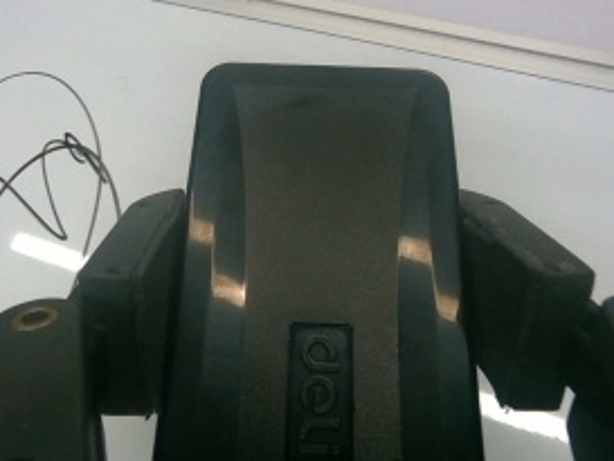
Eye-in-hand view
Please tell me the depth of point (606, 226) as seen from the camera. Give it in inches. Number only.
6.3

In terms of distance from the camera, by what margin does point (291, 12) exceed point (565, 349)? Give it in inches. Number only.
4.9

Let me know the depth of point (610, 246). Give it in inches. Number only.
6.2

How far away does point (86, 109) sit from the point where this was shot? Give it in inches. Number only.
7.0

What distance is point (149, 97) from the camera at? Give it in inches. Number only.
7.1

